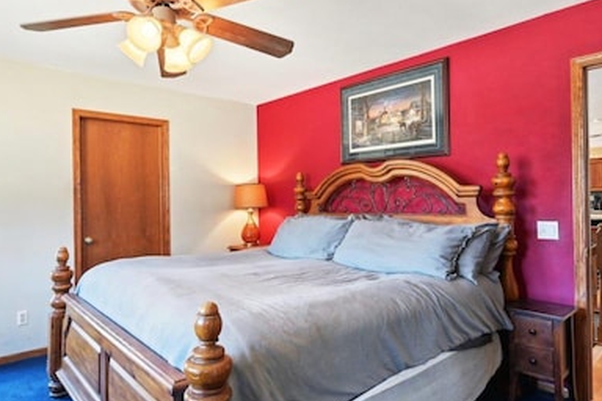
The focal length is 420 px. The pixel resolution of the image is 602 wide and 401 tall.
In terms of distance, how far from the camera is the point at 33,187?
3.43m

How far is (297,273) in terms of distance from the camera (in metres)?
2.63

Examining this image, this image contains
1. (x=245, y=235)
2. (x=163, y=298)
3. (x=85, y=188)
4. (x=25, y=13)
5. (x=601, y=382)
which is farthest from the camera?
(x=245, y=235)

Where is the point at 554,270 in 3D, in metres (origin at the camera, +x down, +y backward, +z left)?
(0.45, -2.79, -1.63)

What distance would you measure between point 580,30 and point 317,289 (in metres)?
2.26

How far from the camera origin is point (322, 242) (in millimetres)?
3278

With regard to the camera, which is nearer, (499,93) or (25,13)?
(25,13)

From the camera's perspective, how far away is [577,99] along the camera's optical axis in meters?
2.62

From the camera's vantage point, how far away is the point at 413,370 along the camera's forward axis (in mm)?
2042

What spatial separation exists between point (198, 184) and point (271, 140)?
3.31 feet

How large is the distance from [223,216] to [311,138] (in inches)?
53.0

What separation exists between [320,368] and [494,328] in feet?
4.49

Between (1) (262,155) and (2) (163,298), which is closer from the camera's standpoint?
(2) (163,298)

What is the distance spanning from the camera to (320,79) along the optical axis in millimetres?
4085

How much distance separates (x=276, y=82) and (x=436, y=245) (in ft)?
7.80

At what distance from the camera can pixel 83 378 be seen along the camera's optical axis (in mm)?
2313

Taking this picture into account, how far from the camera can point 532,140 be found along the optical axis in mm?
2856

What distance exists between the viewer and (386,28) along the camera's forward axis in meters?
2.92

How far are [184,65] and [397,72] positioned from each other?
6.80 ft

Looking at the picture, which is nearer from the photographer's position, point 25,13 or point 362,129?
point 25,13

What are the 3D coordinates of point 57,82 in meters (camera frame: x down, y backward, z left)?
(-1.04, -3.54, 2.14)

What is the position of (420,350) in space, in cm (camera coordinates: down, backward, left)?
(70, -201, -56)

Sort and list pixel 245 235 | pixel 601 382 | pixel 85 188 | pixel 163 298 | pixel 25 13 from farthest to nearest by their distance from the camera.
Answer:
1. pixel 245 235
2. pixel 85 188
3. pixel 601 382
4. pixel 25 13
5. pixel 163 298
